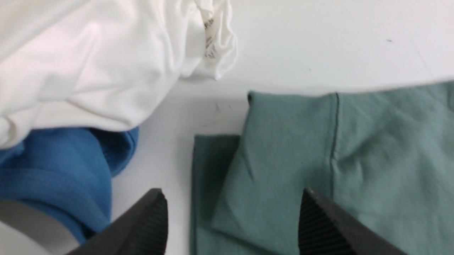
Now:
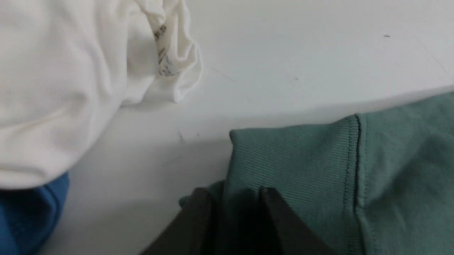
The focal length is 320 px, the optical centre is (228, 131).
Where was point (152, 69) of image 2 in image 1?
[201, 53]
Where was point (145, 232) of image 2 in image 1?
[189, 170]
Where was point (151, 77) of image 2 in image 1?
[200, 58]
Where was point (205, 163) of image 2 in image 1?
[234, 127]
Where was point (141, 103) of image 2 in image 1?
[191, 77]
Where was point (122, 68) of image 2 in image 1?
[181, 52]
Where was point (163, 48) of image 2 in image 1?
[210, 36]
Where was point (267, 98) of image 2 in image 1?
[285, 81]
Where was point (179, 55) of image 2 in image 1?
[222, 43]
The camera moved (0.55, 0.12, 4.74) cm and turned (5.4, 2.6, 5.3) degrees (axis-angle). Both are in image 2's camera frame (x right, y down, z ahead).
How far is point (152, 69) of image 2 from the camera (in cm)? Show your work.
Same point in image 1: (201, 53)
Lens distortion: small
With the camera's turn undone = (201, 53) rotated by (-5.4, -2.6, -5.3) degrees = (181, 87)
Shift in x = 181 − 152 = 29 px
Pixels from centre = 181 − 228 = -47 px
Depth = (focal length × move right − pixels from centre × move ahead) ÷ shift = (320 × 0.55 − (-47) × 4.74) ÷ 29 = (176 − (-222.78)) ÷ 29 = 398.78 ÷ 29 = 13.8 cm
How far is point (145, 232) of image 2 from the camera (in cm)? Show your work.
Same point in image 1: (189, 170)
Lens distortion: small
With the camera's turn undone = (189, 170) rotated by (-5.4, -2.6, -5.3) degrees = (179, 206)
Shift in x = 179 − 145 = 34 px
Pixels from centre = 179 − 228 = -49 px
Depth = (focal length × move right − pixels from centre × move ahead) ÷ shift = (320 × 0.55 − (-49) × 4.74) ÷ 34 = (176 − (-232.26)) ÷ 34 = 408.26 ÷ 34 = 12.0 cm
